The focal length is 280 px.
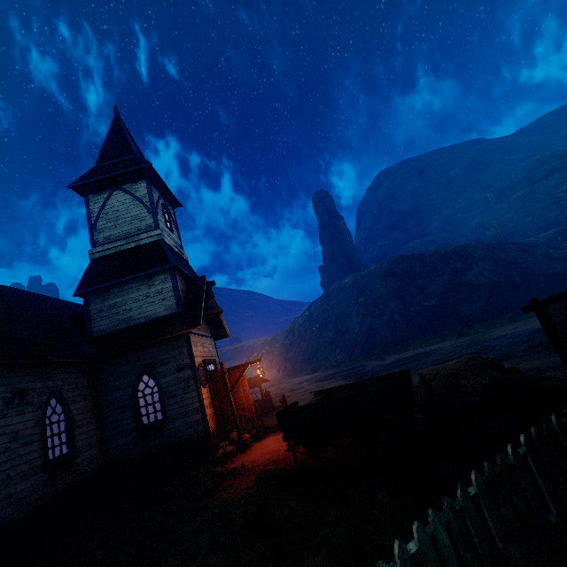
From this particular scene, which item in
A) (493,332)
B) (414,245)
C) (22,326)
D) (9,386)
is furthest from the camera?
(414,245)

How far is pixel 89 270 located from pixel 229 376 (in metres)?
7.85

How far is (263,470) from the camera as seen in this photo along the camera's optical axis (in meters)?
7.65

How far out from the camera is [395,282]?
39.8m

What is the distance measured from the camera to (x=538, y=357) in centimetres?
1067

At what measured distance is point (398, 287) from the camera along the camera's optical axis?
38844 mm

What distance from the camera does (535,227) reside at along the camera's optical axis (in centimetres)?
5094

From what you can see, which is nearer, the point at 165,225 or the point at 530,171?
the point at 165,225

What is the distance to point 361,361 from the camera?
104 feet

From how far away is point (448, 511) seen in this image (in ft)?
8.98

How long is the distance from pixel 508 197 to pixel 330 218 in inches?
1569

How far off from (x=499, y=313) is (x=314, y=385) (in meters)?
19.3

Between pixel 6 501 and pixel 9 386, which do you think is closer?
pixel 6 501

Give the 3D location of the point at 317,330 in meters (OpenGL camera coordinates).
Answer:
(6.18, -8.59, -51.41)

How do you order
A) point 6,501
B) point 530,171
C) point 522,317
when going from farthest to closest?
1. point 530,171
2. point 522,317
3. point 6,501

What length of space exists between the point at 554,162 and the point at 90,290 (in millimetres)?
77344

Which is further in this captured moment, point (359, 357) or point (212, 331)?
point (359, 357)

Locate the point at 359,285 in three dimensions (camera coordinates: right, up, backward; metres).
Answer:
(13.44, -0.39, -50.31)

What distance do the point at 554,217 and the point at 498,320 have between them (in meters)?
37.8

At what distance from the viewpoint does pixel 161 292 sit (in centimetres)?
1221

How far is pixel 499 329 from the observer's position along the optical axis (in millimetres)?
22266

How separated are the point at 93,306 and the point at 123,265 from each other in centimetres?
211

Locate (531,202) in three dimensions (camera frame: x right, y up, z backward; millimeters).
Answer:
(46838, 15333, -53625)
